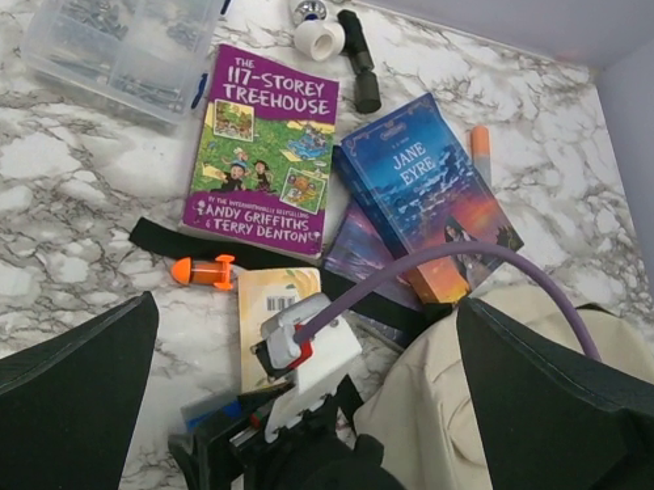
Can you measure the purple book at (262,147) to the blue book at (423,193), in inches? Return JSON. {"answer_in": 7.1}
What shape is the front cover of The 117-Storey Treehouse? Rectangular
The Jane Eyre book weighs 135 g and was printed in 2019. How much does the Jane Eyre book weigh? 135 g
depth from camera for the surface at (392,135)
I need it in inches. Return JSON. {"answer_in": 21.7}
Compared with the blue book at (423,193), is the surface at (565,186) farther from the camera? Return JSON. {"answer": true}
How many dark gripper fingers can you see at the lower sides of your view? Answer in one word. Two
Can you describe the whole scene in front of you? I see a marble-patterned surface with books, a clear compartment box and several small items spread over it. A beige fabric item lies at the lower right, and a curved purple cable runs across the view. Two dark gripper fingers frame the lower left and right.
